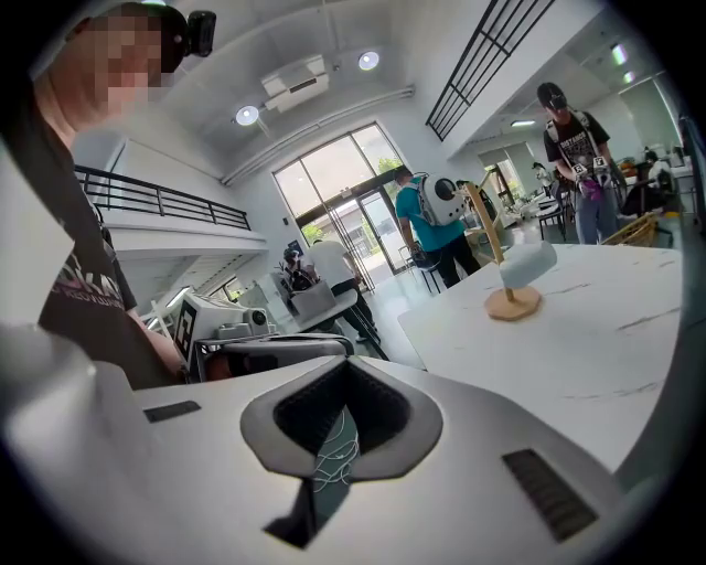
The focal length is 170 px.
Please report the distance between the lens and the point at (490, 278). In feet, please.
1.7
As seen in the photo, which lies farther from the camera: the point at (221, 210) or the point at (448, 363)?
point at (221, 210)
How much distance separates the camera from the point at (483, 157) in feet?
11.5
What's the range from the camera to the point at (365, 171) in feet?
13.4
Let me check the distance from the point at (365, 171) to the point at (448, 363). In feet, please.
16.0
